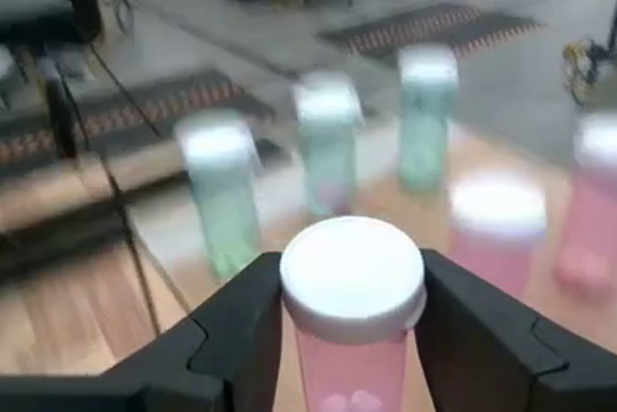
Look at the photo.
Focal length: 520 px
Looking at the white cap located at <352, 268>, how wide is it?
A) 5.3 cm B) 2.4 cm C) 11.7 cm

B) 2.4 cm

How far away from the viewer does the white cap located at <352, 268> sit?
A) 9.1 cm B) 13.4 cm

A) 9.1 cm

